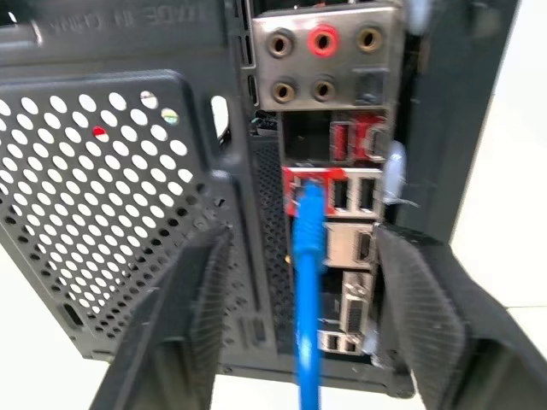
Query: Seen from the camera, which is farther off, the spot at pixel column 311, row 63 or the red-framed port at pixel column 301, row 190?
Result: red-framed port at pixel column 301, row 190
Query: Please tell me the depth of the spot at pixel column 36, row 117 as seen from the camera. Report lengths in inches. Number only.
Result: 4.4
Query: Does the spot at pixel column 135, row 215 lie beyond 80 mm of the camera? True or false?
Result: True
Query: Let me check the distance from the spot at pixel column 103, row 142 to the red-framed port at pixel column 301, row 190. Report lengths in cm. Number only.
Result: 6.9
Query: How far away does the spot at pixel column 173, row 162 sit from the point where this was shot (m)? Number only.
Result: 0.114
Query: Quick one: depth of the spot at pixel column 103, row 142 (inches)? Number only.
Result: 4.4
